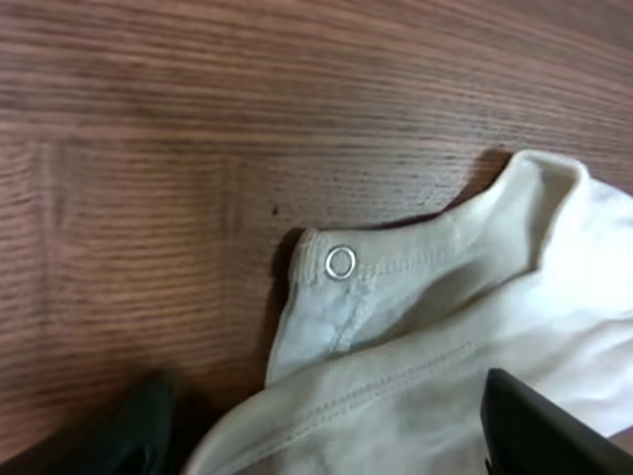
For this image, determine the depth of the spot at (459,48). Give it in inches. 4.9 inches.
I need to know: is the spot at (460,102) nearer the camera than the spot at (619,164) is? Write 1 for yes and 0 for no. 1
How far off is the spot at (427,37) from whoever took this picture? Give it in inches. 4.7 inches.
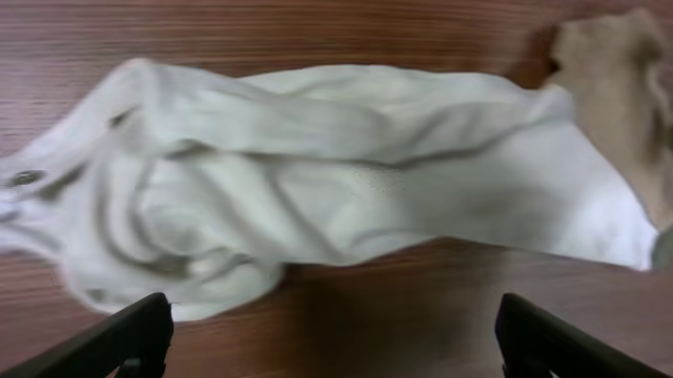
For this image, determine the depth of the spot at (158,28). Give it in inches. 5.9 inches.
How far off is the spot at (357,347) from whoever took this picture? Give it in inches. 6.9 inches.
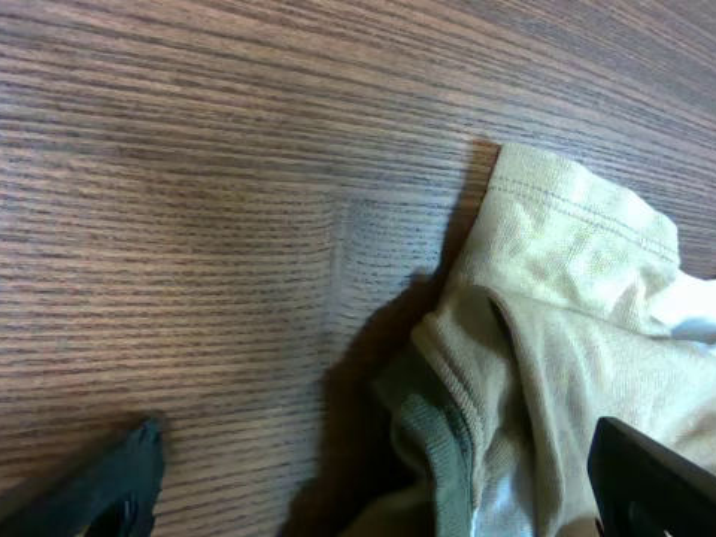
For this image, determine the depth of the spot at (117,308). Give it in inches. 3.7 inches.
How far off is the spot at (325,36) from whoever took this picture? Give it in inches. 4.0 inches.
